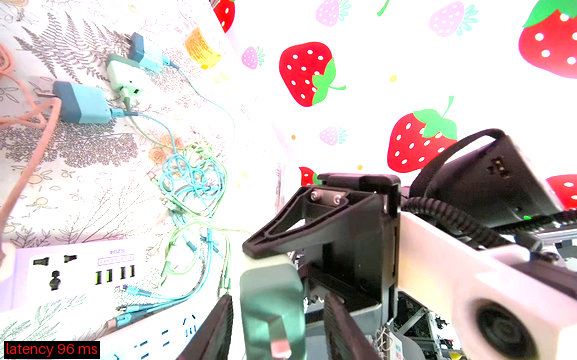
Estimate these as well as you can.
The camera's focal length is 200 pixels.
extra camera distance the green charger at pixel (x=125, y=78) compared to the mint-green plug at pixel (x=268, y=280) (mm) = 224
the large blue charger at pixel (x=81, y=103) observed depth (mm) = 255
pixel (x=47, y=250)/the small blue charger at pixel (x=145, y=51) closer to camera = pixel (x=47, y=250)
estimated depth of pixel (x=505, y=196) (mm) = 135
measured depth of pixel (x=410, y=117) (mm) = 580
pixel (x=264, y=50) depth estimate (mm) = 661
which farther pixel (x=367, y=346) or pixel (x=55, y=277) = pixel (x=55, y=277)
